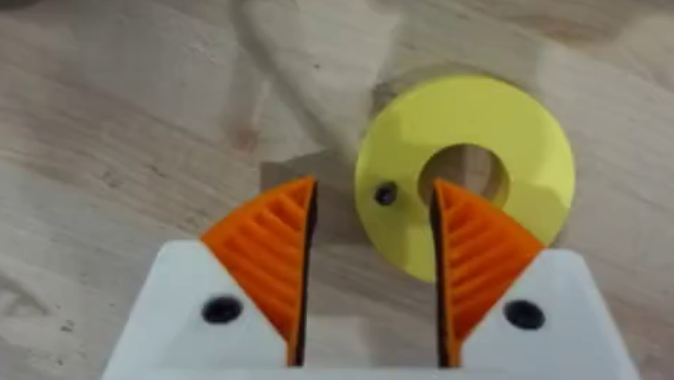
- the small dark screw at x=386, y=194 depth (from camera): 22 cm
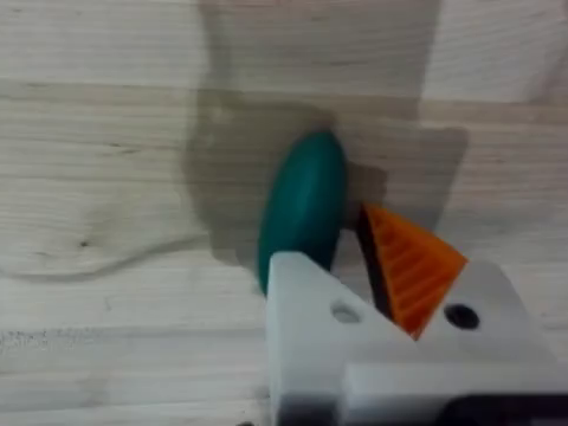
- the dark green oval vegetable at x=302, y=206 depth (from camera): 17 cm
